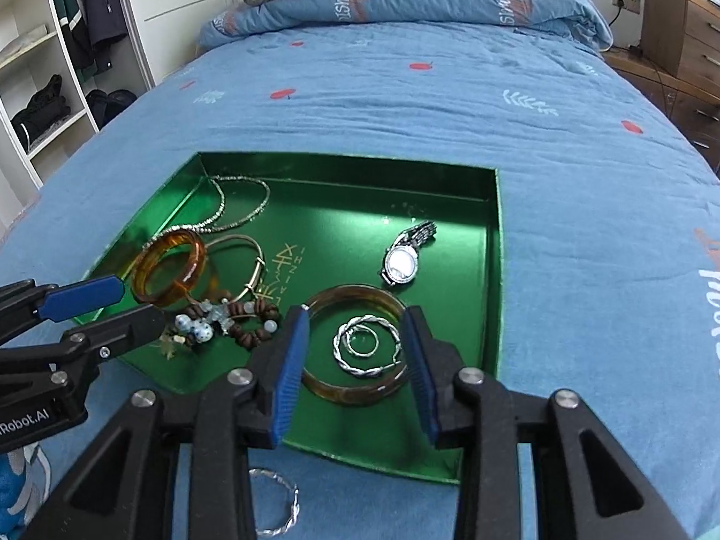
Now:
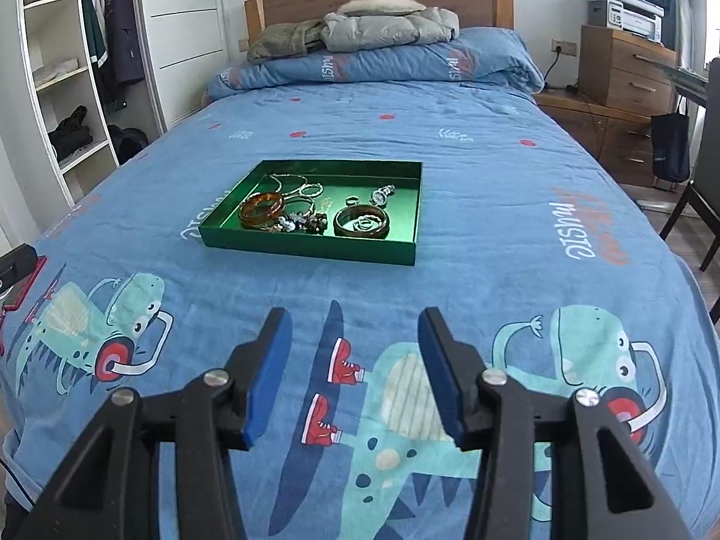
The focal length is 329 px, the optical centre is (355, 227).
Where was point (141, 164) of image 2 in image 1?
[91, 146]
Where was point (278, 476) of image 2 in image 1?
out of view
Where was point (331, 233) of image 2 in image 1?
hidden
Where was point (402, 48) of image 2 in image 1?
out of view
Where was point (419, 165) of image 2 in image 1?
[488, 174]
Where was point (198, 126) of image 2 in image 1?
[170, 86]
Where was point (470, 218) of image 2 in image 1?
[591, 323]
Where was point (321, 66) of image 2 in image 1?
[335, 3]
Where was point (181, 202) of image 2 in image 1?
[93, 224]
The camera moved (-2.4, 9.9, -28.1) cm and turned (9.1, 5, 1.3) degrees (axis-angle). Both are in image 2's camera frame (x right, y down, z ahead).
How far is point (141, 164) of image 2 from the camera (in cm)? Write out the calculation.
Same point in image 1: (91, 146)
Lens distortion: too large to triangulate
Depth by eye ≈ 81.3 cm
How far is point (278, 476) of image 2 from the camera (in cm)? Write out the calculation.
Same point in image 1: out of view, so can't triangulate
Depth by eye ≈ 20.0 cm
